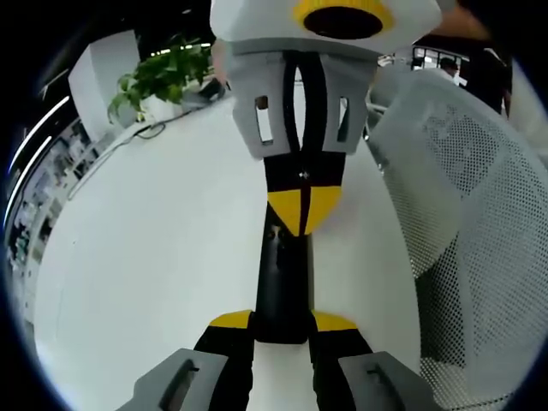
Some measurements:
the point at (169, 169) depth (from camera): 27.0 cm.
camera range to the point at (240, 318): 8.7 cm.
the point at (376, 101) z-depth: 106.4 cm.
